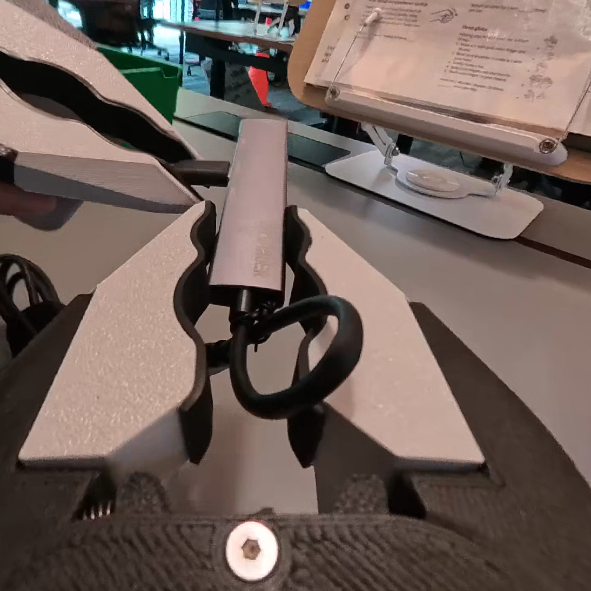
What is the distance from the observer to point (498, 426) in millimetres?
74

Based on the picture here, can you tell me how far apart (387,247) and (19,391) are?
14.06 inches

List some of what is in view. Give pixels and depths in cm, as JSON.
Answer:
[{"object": "table", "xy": [519, 318], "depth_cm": 34.0}]

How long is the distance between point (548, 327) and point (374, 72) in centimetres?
26.9

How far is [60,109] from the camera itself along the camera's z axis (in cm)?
15.2

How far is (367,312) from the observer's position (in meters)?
0.093

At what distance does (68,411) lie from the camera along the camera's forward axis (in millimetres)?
68

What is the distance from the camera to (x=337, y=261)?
107 millimetres

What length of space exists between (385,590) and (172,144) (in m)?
0.147

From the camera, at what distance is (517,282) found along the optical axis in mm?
384

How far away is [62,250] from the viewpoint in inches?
12.16

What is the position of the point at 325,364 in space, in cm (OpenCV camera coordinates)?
(0.4, 1.1, 7.8)

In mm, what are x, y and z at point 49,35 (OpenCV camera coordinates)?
(-92, -97, 141)

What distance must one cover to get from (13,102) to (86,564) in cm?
13.6

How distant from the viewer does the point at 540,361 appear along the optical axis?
304mm
